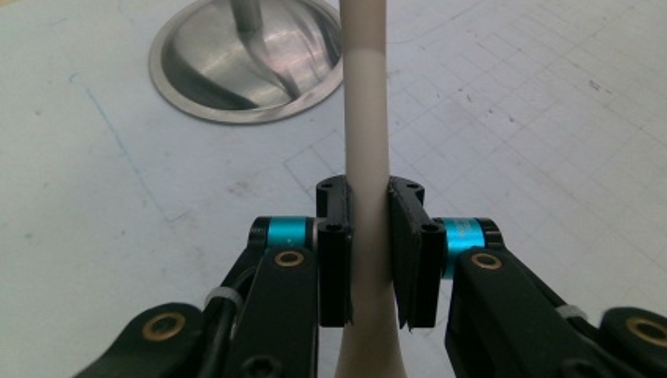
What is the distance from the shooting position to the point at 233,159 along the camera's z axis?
0.21 m

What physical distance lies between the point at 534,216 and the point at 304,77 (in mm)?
166

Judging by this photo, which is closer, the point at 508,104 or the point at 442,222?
the point at 442,222

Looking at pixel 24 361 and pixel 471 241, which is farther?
pixel 24 361

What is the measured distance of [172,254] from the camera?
177 millimetres

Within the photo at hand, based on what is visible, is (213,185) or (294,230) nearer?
(294,230)

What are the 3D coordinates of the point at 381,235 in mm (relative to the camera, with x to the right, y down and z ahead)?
(13, 13, 96)

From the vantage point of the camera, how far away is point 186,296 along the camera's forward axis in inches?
6.56

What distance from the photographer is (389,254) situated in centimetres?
9.6

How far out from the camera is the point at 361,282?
0.09 meters

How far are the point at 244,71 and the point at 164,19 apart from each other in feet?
0.33

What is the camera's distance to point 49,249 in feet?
0.58

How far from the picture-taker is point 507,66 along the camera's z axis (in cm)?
24.6

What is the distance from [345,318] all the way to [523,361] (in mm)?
42

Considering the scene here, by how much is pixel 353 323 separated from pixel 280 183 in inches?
4.64

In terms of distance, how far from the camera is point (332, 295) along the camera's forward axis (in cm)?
7.7

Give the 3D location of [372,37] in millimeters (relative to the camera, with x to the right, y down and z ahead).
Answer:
(11, -45, 100)

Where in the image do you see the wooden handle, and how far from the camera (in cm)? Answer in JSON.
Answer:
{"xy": [365, 158], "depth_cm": 9.6}
